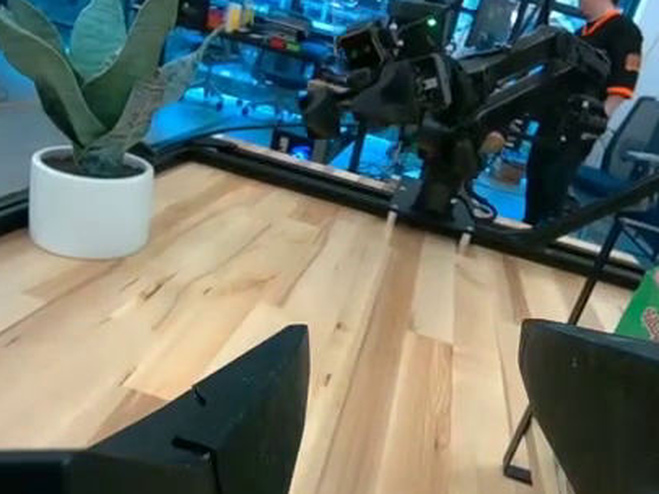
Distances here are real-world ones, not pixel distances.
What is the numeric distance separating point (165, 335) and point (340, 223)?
1.125ft

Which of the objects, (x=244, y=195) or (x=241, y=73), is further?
(x=241, y=73)

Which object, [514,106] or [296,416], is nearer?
[296,416]

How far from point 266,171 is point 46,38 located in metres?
0.410

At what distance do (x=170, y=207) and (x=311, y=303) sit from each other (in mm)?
236

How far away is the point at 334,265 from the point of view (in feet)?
1.872

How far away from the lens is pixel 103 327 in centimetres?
38.7

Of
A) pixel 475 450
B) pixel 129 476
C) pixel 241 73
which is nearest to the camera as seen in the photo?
pixel 129 476

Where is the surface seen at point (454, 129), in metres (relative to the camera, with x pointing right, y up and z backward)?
(0.166, 0.156, -0.689)

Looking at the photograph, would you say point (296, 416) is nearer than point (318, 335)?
Yes

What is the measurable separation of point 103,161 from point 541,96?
0.576m

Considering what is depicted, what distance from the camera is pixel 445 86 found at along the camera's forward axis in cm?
53.9

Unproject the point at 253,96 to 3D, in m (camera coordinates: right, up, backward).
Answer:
(-0.488, 0.972, -3.459)

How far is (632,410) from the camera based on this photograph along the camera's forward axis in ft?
0.216

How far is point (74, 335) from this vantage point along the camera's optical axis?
37.0 centimetres

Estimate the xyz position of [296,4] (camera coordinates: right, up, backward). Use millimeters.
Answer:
(-193, 1482, -3241)

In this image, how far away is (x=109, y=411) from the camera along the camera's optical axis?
314mm

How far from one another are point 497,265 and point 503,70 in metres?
0.266

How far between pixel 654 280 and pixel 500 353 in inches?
9.83

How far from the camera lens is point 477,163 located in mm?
715

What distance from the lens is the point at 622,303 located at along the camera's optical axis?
657mm

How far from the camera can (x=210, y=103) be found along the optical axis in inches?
136.51

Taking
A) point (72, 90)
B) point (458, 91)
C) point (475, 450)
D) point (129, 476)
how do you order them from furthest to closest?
point (458, 91)
point (72, 90)
point (475, 450)
point (129, 476)
